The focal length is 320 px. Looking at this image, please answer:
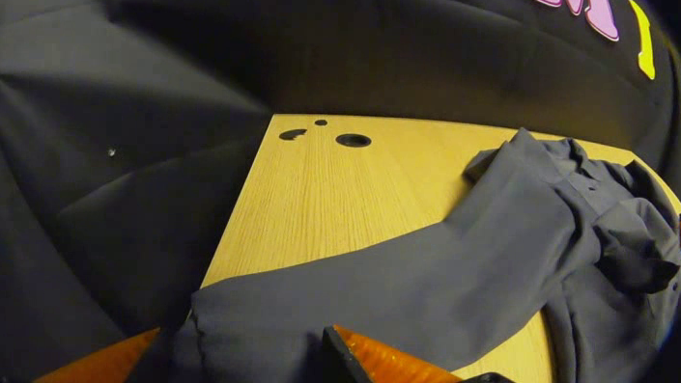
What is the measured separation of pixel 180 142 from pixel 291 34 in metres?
0.279

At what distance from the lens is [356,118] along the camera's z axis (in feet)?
1.876

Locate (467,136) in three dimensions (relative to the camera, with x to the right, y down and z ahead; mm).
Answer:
(245, -113, 543)

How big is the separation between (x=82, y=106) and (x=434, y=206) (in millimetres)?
509

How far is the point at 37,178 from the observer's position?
290mm

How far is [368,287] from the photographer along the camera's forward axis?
215 mm

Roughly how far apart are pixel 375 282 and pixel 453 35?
46.8 cm

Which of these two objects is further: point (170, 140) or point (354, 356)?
point (170, 140)

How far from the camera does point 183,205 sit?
50.1 centimetres

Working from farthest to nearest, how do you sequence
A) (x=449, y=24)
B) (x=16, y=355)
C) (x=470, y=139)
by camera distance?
(x=470, y=139), (x=449, y=24), (x=16, y=355)

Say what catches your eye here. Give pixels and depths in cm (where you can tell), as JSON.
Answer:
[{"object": "pale wood-grain table", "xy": [323, 200], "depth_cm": 34.4}, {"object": "grey fabric shirt", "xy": [604, 229]}, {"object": "long grey sleeve", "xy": [400, 296], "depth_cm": 21.0}]

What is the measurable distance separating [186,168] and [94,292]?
0.319m

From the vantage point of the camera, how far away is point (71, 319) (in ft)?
1.050

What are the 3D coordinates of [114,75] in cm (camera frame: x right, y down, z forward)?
(-32.6, -21.0, 34.6)

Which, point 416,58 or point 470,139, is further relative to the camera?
point 470,139

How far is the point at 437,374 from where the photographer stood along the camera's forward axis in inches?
3.60

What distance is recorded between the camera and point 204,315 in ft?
0.534

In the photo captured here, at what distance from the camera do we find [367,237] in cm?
28.9
